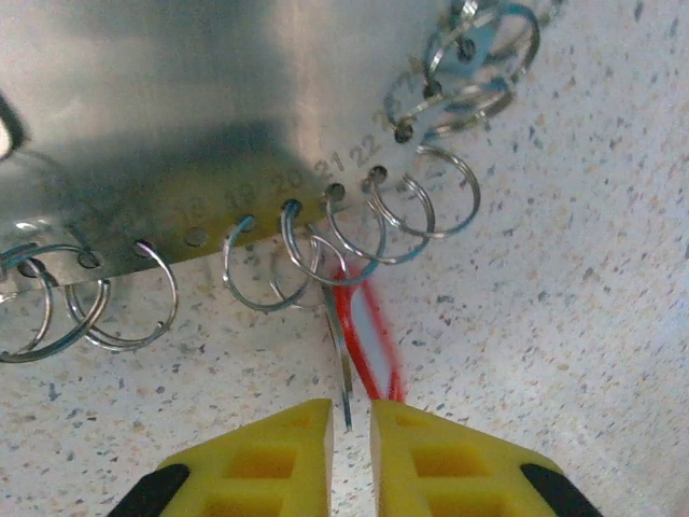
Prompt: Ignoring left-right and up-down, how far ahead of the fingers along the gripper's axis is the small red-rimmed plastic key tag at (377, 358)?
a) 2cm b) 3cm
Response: b

